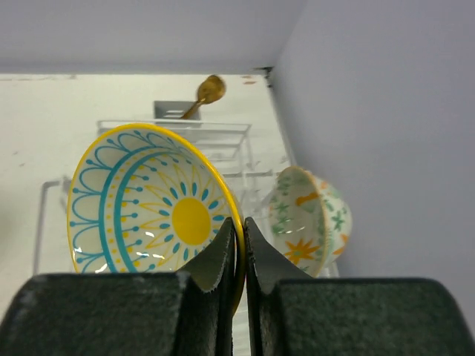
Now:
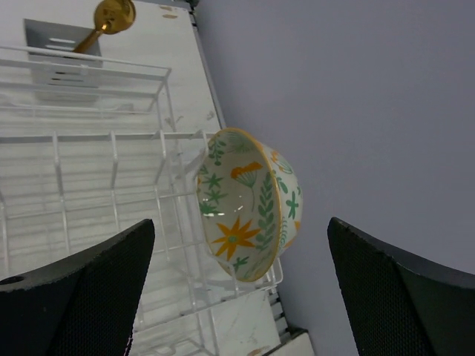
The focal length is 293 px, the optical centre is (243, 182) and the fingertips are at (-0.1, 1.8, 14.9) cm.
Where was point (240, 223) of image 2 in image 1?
[304, 241]
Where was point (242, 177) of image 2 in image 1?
[304, 205]
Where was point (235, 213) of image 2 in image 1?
[299, 232]
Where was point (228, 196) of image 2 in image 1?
[293, 220]
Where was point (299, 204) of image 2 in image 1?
[343, 221]
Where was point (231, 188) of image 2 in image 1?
[295, 213]
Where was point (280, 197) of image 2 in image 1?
[326, 214]
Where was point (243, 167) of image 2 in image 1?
[305, 197]
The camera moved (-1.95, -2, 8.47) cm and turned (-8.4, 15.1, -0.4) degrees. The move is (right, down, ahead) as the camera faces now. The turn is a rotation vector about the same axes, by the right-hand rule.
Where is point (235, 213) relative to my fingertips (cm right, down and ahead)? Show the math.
In image 1: (299, 232)
Lens distortion: small
With the camera's turn undone = (299, 232) rotated by (8.4, -15.1, 0.4) degrees = (221, 188)
Shift in y = 188 - 213 = -25 px
Pixels from centre = 188 - 182 = 6 px
Depth = (focal length * move down - pixels from centre * move ahead) / shift = (293 * (-2) - 6 * 8.47) / (-25) = (-586 - 50.82) / (-25) = -636.82 / (-25) = 25.5 cm
Right of the camera = (x - centre x) * depth / focal length = (235 - 243) * 25.5 / 293 = -0.7 cm
Down from the camera = (y - centre y) * depth / focal length = (213 - 182) * 25.5 / 293 = 2.7 cm
From the fingertips = (right, down, depth) - fingertips = (-0.7, 2.7, 25.5) - (-0.1, 1.8, 14.9) = (-0.6, 0.9, 10.6) cm
Between the fingers? no
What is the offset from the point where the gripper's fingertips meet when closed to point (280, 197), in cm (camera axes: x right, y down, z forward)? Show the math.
In image 1: (326, 214)
Lens distortion: small
With the camera's turn undone = (326, 214) rotated by (8.4, -15.1, 0.4) degrees = (246, 171)
Shift in x = 246 - 280 = -34 px
Pixels from centre = 246 - 243 = 3 px
Depth = (focal length * move right - pixels from centre * move ahead) / shift = (293 * (-1.95) - 3 * 8.47) / (-34) = (-571.35 - 25.41) / (-34) = -596.76 / (-34) = 17.6 cm
Right of the camera = (x - centre x) * depth / focal length = (280 - 243) * 17.6 / 293 = 2.2 cm
Down from the camera = (y - centre y) * depth / focal length = (197 - 182) * 17.6 / 293 = 0.9 cm
From the fingertips = (right, down, depth) - fingertips = (2.2, 0.9, 17.6) - (-0.1, 1.8, 14.9) = (2.3, -0.9, 2.7) cm
Between the fingers? no
